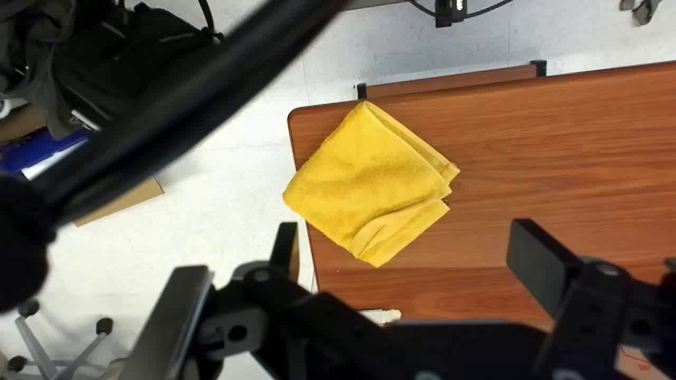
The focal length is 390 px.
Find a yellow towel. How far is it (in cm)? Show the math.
Pixel: (367, 189)
Endpoints: (320, 146), (427, 228)
Size in pixels = √((427 - 320)² + (228 - 146)²) = 135 px
True size ≈ 16.9 cm
Distance from the camera = focal length · true size / size in pixels = 390 · 16.9 / 135 = 48.8 cm
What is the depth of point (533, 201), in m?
0.47
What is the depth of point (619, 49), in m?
1.01
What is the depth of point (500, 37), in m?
1.04
